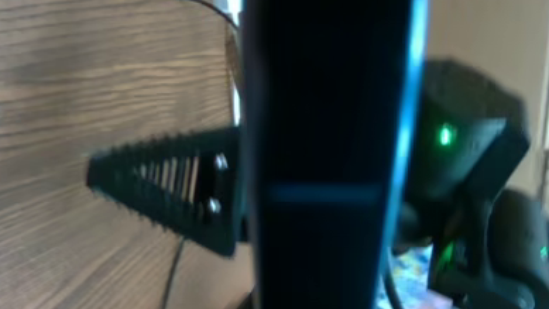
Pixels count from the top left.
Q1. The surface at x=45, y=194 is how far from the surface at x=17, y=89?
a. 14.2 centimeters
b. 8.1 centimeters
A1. b

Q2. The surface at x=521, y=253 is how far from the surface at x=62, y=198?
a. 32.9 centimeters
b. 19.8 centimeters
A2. a

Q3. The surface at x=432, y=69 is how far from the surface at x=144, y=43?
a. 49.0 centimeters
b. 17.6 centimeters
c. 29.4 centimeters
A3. c

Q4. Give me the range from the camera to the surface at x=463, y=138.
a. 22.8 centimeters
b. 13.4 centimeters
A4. a

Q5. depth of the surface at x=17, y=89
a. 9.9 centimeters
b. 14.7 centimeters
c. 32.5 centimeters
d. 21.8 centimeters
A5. c

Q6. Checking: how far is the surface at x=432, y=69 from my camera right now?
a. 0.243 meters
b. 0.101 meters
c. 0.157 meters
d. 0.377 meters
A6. a

